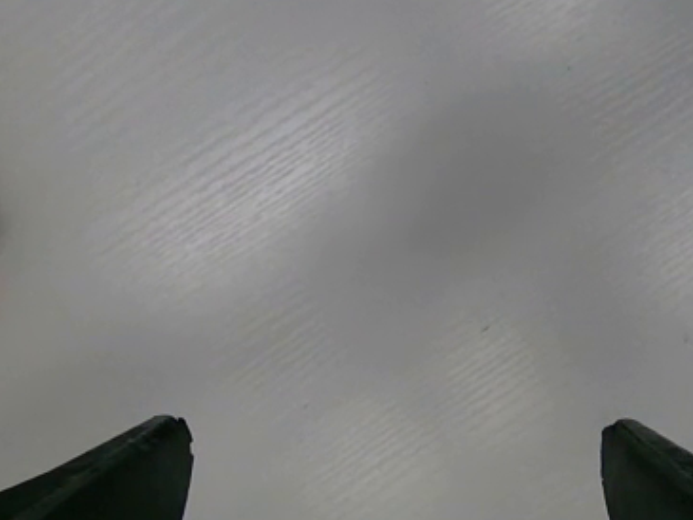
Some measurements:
For this image, determine the depth of pixel (61, 367). Measure in centimeters. Number only.

30.2

Say how far pixel (61, 367) is from pixel (44, 112). Measure in centimeters. Number only.

9.6

What's the depth of pixel (648, 380) in this frame? Measure in centimeters. Number only.

28.7

Now find how far pixel (599, 264) is from pixel (101, 141). Measure in centimeters. Number only.

19.2

